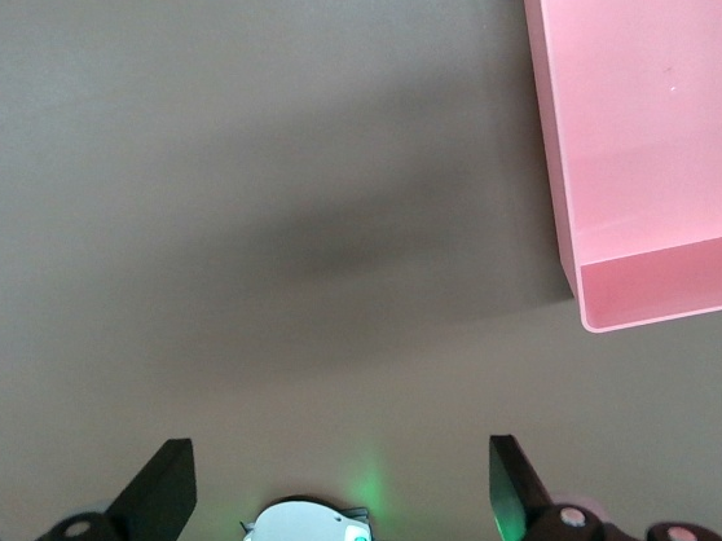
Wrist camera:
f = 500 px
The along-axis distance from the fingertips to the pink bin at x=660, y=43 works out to 26.8 centimetres.
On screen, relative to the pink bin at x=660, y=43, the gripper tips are lower.
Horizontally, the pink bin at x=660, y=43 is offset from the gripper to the right.
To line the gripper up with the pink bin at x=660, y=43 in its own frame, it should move 24.6 centimetres right and 20.8 centimetres up.
